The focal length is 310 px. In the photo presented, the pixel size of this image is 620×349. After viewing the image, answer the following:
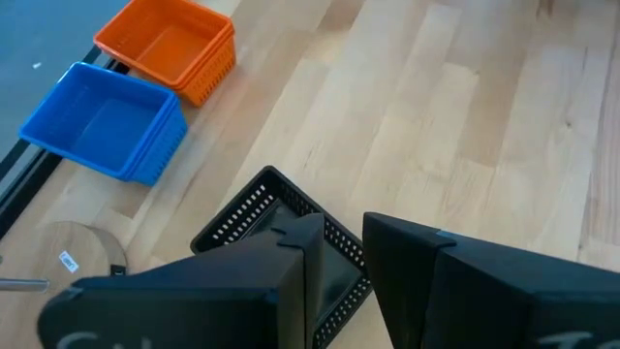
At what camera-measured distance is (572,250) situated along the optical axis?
1.079 feet

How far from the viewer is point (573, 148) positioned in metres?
0.371

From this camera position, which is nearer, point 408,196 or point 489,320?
point 489,320

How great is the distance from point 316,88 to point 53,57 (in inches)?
75.25

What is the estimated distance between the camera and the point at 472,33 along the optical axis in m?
0.451

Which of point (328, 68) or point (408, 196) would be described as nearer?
point (408, 196)

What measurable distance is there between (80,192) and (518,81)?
586 millimetres

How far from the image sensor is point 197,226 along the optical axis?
0.366 meters

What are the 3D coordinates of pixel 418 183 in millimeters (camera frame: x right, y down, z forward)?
(124, 7, 367)

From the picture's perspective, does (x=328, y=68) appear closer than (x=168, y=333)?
No

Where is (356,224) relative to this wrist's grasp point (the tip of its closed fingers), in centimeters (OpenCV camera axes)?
(3.9, 3.4, 24.4)

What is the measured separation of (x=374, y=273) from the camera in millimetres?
85

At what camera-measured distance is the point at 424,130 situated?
393 mm

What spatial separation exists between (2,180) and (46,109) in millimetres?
116

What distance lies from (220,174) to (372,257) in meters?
0.331

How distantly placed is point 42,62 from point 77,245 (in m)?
1.886

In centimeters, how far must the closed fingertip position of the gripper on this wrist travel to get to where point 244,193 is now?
21.7

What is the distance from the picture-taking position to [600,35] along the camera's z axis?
1.428ft

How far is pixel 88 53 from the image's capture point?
164.6cm

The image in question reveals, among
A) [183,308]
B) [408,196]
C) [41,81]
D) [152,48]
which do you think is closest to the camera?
[183,308]

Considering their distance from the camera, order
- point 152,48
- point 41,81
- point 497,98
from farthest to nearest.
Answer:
point 41,81
point 152,48
point 497,98

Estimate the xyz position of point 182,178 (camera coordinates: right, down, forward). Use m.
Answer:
(-0.162, 0.002, 0.390)

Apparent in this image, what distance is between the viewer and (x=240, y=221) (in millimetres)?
330

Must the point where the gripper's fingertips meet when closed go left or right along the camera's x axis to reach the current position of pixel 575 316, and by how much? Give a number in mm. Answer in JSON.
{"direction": "right", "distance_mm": 21}

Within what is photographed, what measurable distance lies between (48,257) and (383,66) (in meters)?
0.460

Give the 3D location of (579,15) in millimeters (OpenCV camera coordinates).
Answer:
(389, -235, 452)

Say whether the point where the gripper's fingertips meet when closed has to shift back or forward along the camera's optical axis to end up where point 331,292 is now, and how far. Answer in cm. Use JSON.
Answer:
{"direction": "forward", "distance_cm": 21.4}
